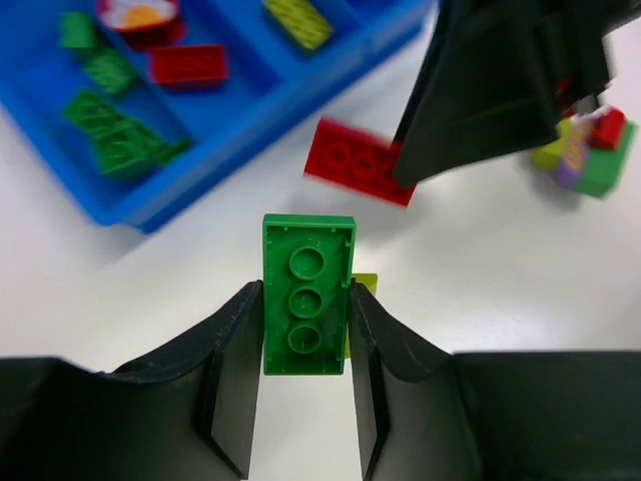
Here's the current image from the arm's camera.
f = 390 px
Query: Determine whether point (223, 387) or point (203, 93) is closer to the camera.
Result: Point (223, 387).
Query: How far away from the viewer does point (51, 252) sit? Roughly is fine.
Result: 333 mm.
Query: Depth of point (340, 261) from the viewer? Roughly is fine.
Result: 138 mm.
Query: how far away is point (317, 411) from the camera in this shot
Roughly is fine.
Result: 338 mm.
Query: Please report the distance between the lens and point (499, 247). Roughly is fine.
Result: 372 mm.
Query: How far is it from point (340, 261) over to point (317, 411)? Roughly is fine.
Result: 245 mm.
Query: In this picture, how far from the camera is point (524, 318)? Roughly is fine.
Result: 366 mm.
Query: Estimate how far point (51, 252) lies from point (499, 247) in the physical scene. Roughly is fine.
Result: 402 mm.
